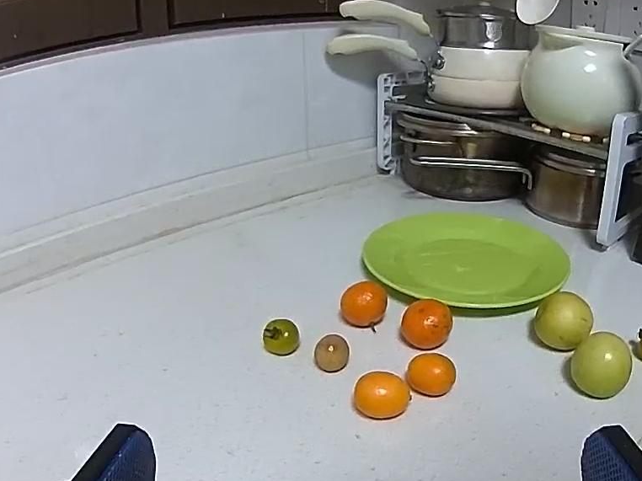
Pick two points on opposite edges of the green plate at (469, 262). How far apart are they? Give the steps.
Real size ≈ 21.9 cm
Opposite edges: (363, 261), (569, 261)
Apparent size = 569 - 363 = 206 px
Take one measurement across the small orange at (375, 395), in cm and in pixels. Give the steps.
Real size ≈ 3.8 cm
Opposite edges: (354, 395), (409, 395)
Apparent size = 409 - 354 = 55 px
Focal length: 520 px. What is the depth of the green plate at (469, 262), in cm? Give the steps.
Distance from the camera = focal length × real size / apparent size = 520 × 21.9 / 206 = 55.3 cm
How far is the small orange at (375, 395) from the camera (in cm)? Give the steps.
Distance from the camera = focal length × real size / apparent size = 520 × 3.8 / 55 = 35.9 cm
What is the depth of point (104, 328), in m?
0.450
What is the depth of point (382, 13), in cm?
64.7
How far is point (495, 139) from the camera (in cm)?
68.0
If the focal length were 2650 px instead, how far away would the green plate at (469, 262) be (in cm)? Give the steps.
Distance from the camera = focal length × real size / apparent size = 2650 × 21.9 / 206 = 281.7 cm
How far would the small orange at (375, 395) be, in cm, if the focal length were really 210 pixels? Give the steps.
Distance from the camera = focal length × real size / apparent size = 210 × 3.8 / 55 = 14.5 cm
